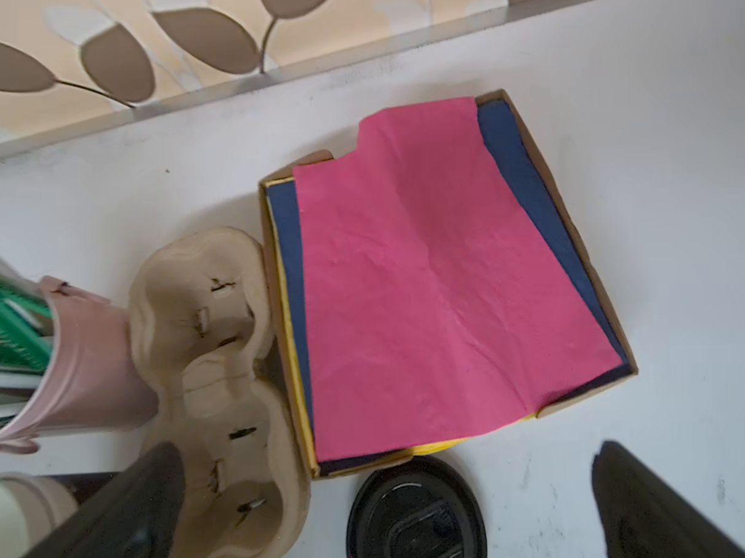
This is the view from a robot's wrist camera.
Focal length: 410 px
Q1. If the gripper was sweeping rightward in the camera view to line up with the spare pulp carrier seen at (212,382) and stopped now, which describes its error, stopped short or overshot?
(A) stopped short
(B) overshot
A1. B

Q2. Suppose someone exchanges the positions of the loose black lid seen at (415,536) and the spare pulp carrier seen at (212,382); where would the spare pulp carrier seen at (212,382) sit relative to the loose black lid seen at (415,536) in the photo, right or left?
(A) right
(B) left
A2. A

